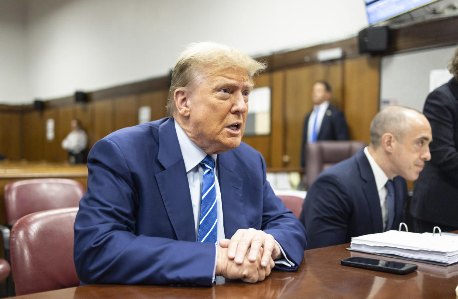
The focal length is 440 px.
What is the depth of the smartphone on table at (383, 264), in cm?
115.4
